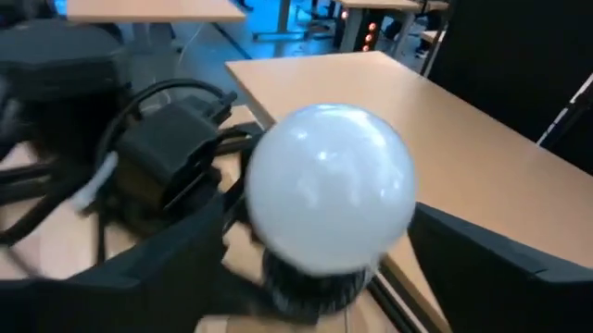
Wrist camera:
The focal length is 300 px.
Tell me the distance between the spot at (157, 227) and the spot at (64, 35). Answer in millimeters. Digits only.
129
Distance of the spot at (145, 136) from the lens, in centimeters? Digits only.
15.9
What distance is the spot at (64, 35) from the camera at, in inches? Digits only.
7.1
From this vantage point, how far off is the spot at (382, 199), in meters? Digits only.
0.099
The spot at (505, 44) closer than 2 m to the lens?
Yes.
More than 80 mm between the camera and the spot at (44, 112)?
Yes.
